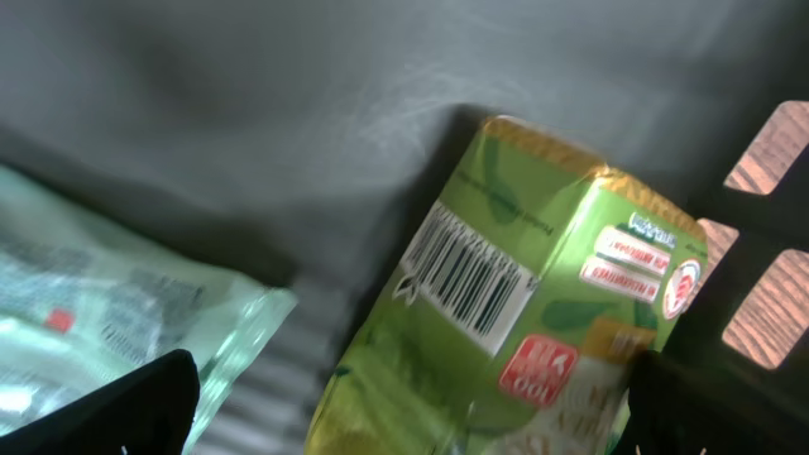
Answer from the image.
Prompt: If the wrist camera rolled 180 degrees about its lens axis, on which side of the barcode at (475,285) would the teal packet at (110,302) appear, left or right?
Response: right

Prompt: If a tool sits on the right side of the teal packet at (110,302) in the camera's view and pushes it sideways, will the teal packet at (110,302) move away from the gripper?
Response: yes

